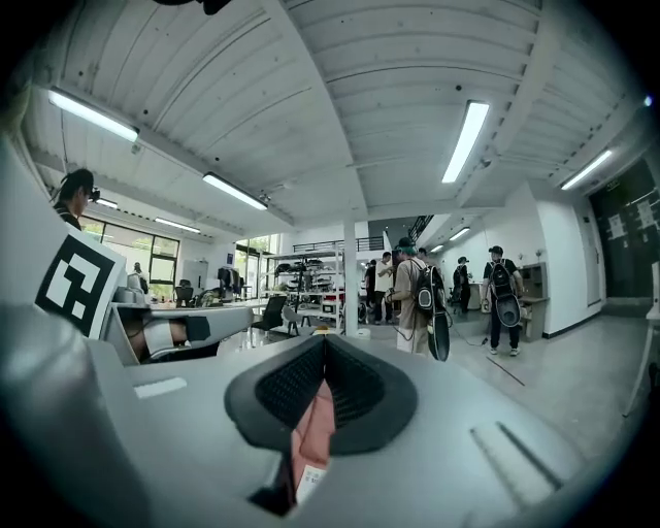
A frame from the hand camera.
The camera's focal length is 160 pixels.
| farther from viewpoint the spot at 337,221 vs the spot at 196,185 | The spot at 337,221 |
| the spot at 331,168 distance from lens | 2.15 metres |
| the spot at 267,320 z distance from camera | 2.48 metres |
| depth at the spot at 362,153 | 1.84 metres |
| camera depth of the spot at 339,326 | 2.69 metres |
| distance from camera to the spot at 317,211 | 3.56 metres |
